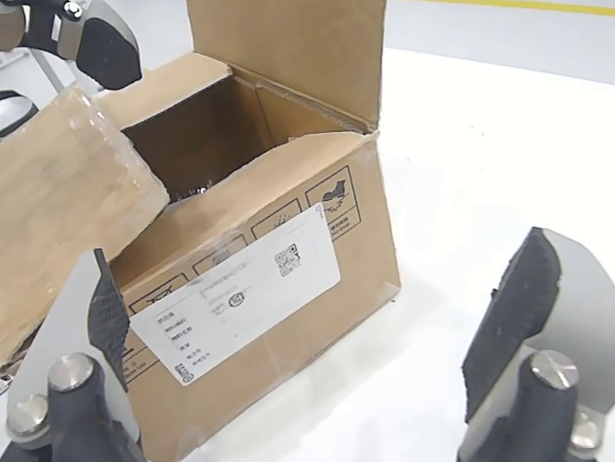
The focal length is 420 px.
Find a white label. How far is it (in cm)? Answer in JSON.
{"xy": [193, 328], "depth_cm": 25.2}
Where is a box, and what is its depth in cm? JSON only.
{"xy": [259, 83], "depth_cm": 34.6}
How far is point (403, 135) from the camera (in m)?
0.522
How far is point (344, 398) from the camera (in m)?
0.317
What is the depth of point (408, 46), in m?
2.187
